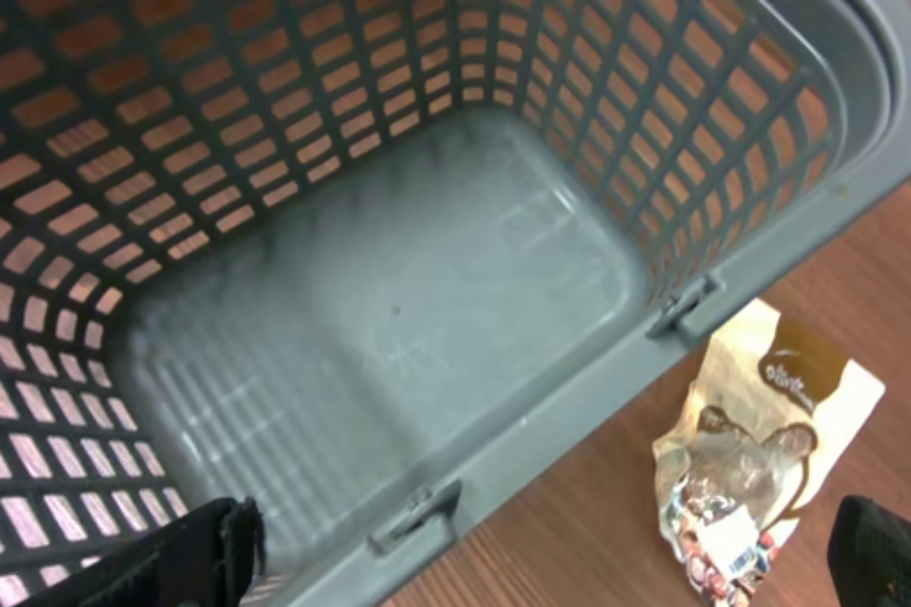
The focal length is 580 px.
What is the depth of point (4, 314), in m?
0.315
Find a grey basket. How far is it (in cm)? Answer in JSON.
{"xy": [367, 310], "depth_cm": 43.0}
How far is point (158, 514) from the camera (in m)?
0.330
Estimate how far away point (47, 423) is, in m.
0.299
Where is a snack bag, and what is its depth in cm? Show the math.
Position in the image: (784, 396)
Edges: (676, 558), (815, 336)
Size in pixels = √((815 − 676)² + (558 − 336)²) = 262 px
Actual size ≈ 19.8 cm
Depth = focal length × actual size ÷ size in pixels = 580 × 19.8 ÷ 262 = 43.8 cm
